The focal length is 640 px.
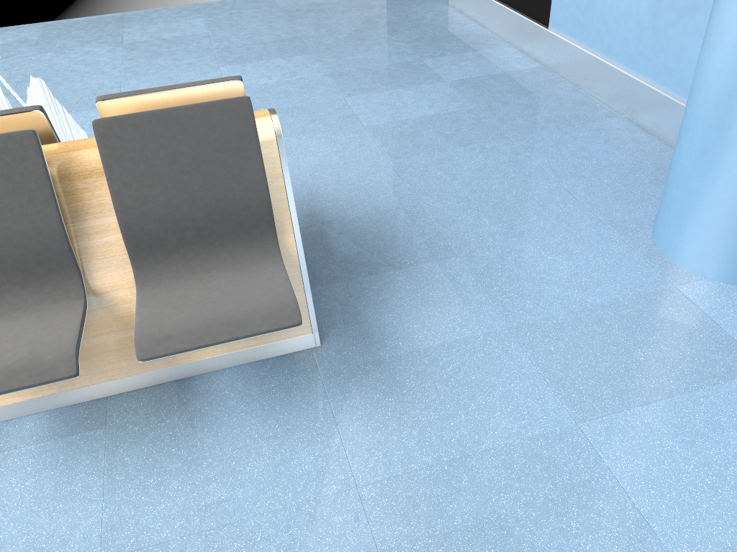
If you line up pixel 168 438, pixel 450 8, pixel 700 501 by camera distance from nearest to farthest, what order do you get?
pixel 700 501 < pixel 168 438 < pixel 450 8

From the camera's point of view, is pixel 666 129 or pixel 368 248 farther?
pixel 666 129

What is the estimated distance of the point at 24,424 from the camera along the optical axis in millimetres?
2168

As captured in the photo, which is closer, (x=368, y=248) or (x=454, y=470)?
(x=454, y=470)

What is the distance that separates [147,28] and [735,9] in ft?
17.0

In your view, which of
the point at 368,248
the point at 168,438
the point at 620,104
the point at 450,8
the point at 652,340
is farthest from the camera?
the point at 450,8

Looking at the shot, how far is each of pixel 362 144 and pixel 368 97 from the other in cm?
71

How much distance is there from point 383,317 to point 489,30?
3.71m

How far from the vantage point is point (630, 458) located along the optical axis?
1.94 m

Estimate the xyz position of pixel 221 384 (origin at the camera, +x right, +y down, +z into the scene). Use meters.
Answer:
(-0.52, 0.39, 2.27)

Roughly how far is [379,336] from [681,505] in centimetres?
113

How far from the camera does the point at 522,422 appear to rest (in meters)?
2.07

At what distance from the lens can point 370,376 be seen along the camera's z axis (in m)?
2.26

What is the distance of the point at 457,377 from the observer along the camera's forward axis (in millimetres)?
2239

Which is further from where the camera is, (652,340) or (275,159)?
(652,340)

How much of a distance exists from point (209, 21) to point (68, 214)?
449 cm

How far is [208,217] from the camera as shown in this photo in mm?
2112

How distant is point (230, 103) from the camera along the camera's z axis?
6.68ft

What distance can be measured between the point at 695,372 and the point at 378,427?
1115 millimetres

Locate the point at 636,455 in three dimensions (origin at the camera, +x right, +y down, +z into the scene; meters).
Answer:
(0.82, 0.55, 1.95)

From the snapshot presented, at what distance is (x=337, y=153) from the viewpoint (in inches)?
144

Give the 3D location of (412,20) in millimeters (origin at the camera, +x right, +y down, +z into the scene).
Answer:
(387, -2275, 5674)

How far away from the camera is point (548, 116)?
3.92 metres
